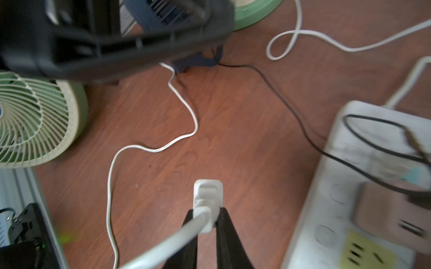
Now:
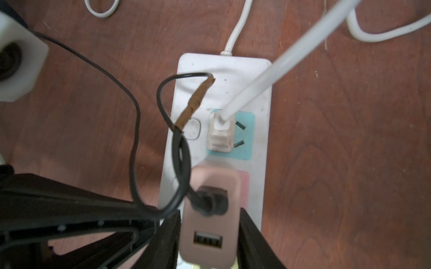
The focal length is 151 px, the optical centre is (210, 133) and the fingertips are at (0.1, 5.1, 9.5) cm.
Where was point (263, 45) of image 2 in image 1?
[422, 107]
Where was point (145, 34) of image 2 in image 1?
[304, 76]
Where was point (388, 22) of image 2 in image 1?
out of view
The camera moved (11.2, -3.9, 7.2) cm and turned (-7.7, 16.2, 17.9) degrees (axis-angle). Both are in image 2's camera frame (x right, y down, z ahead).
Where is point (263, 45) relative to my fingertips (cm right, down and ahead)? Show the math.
Match in image 1: (422, 107)
Lens distortion: small
Without the rotation = (422, 107) rotated by (7.7, -16.2, -17.9) degrees = (321, 50)
Shift in x = 321 - 263 = 58 px
Pixels from centre = 321 - 210 = 111 px
Depth = (focal length · move right - pixels from centre · move ahead) / shift = (151 · 11.2 - 111 · 7.2) / 58 = (1691.2 - 799.2) / 58 = 892 / 58 = 15.4 cm
Right of the camera ≈ 5.4 cm
Down from the camera ≈ -8.4 cm
From the fingertips = (right, down, depth) - fingertips = (5.4, -8.4, 15.4) - (0.1, 5.1, 9.5) = (5.3, -13.5, 5.9) cm
Would the fingertips close on that exact spot? no
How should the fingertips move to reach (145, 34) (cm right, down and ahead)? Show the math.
Match in image 1: (304, 76)
Lens distortion: small
Without the rotation = (304, 76) rotated by (7.7, -16.2, -17.9) degrees = (234, 40)
Shift in x = 234 - 145 = 89 px
Pixels from centre = 234 - 210 = 24 px
Depth = (focal length · move right - pixels from centre · move ahead) / shift = (151 · 11.2 - 24 · 7.2) / 89 = (1691.2 - 172.8) / 89 = 1518.4 / 89 = 17.1 cm
Right of the camera ≈ -7.4 cm
Down from the camera ≈ -10.5 cm
From the fingertips = (right, down, depth) - fingertips = (-7.4, -10.5, 17.1) - (0.1, 5.1, 9.5) = (-7.5, -15.6, 7.6) cm
Would the fingertips close on that exact spot? no
